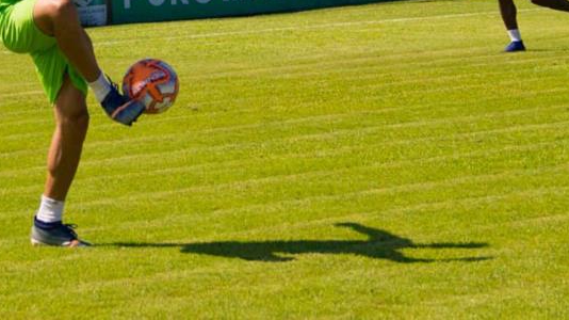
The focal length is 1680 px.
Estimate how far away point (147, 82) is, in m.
8.297
